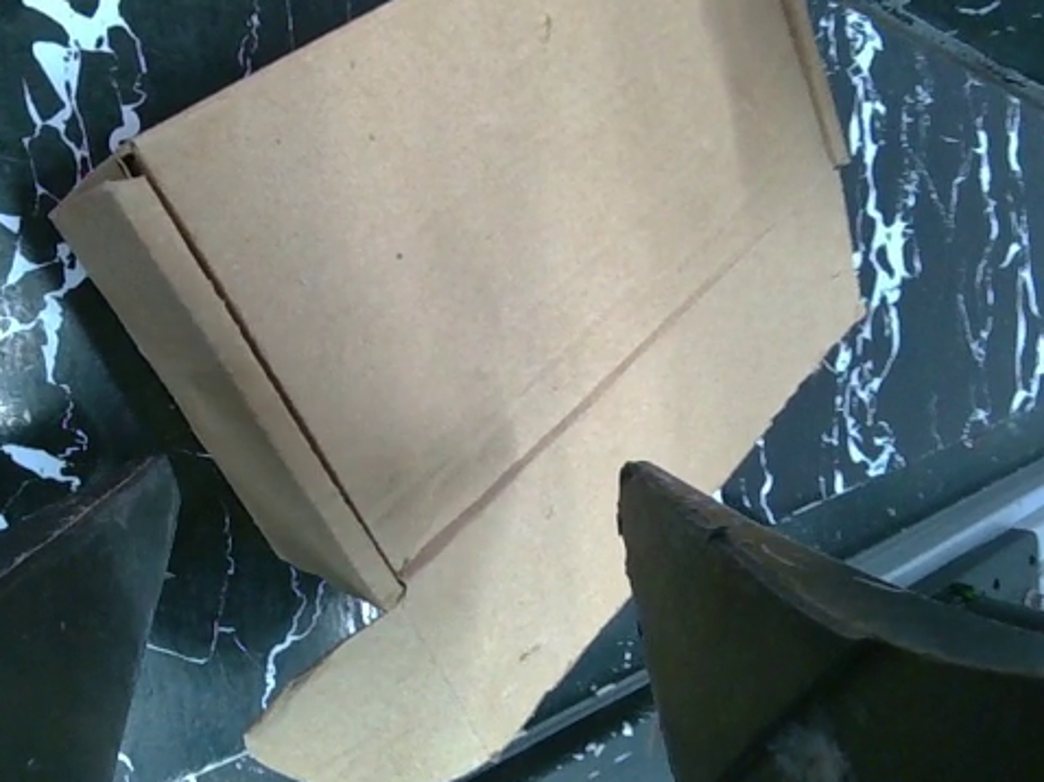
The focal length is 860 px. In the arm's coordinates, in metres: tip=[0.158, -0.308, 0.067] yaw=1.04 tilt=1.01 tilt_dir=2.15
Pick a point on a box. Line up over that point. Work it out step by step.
Box: at (501, 245)
Going straight down, the gripper lands at: (371, 479)
Error right in the picture ≈ 0.028 m
Error up in the picture ≈ 0.044 m
Picture right, in the arm's axes = (cos(yaw), sin(yaw)) = (cos(1.04), sin(1.04)) = (0.506, 0.862)
Picture up, in the arm's axes = (-sin(yaw), cos(yaw)) = (-0.862, 0.506)
Move = error right · picture right + error up · picture up = 0.028 · (0.506, 0.862) + 0.044 · (-0.862, 0.506) = (-0.024, 0.046) m
Goal = tip + move = (0.158, -0.308) + (-0.024, 0.046) = (0.134, -0.262) m
Length of the move = √((-0.024)² + 0.046²) = 0.052 m
Lined up before moving (within 0.02 m)? 0.052 ≥ 0.02, so no
